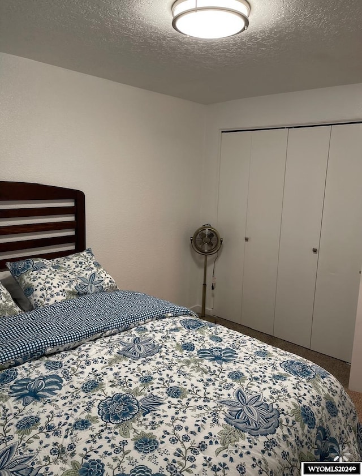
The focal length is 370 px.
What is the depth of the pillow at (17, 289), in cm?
277.9
